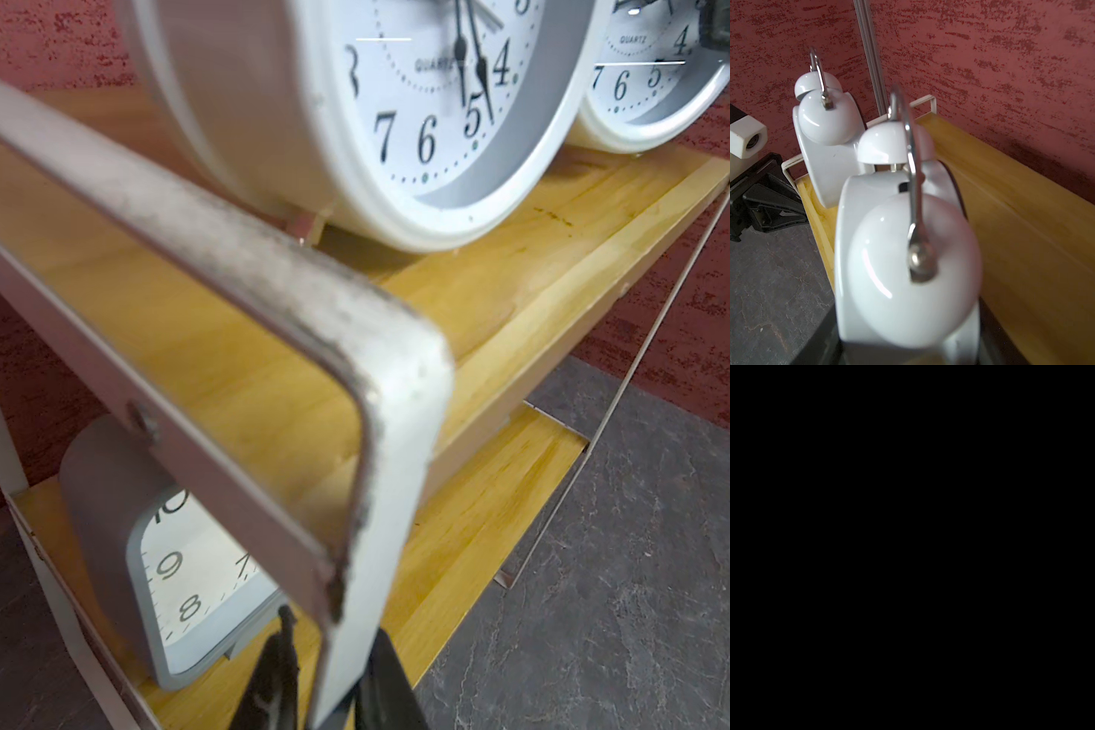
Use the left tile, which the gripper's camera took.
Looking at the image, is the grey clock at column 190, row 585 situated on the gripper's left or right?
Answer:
left
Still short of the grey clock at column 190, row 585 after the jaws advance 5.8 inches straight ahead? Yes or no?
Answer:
no
